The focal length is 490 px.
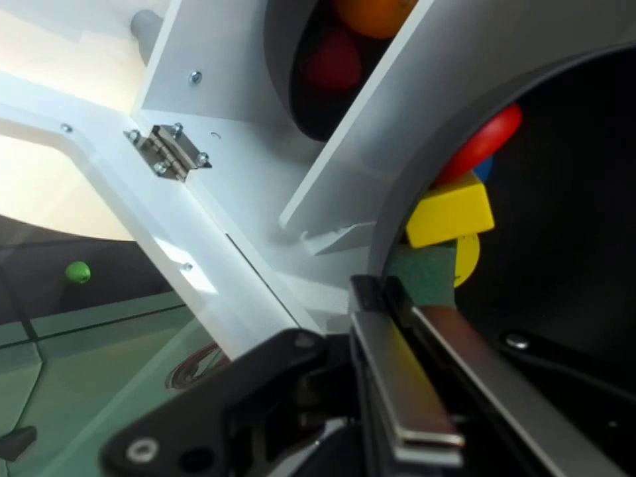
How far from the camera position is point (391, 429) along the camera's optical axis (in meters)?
0.085

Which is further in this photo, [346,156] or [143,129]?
[143,129]

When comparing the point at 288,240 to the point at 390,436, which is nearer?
the point at 390,436

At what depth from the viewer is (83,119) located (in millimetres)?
276

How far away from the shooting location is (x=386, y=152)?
26.6 centimetres

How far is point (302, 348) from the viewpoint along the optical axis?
12.0cm

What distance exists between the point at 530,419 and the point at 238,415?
0.179 ft

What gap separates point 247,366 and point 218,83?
0.900ft

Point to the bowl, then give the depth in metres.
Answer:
[578, 199], 0.232 metres

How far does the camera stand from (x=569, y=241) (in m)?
0.237

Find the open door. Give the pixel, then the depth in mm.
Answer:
[177, 228], 258 mm

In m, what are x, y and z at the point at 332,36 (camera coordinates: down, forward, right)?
(-0.140, 0.340, 0.009)

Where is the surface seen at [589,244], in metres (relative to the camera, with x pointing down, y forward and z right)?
(0.003, 0.233, 0.126)

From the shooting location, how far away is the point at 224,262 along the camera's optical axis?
0.258 meters

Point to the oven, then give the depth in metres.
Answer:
[376,156], 0.262 metres

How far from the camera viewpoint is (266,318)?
241mm

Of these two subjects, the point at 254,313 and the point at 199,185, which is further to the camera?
the point at 199,185

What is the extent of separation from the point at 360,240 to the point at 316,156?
0.118 metres

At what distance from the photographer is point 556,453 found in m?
0.078

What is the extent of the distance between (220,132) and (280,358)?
265 millimetres
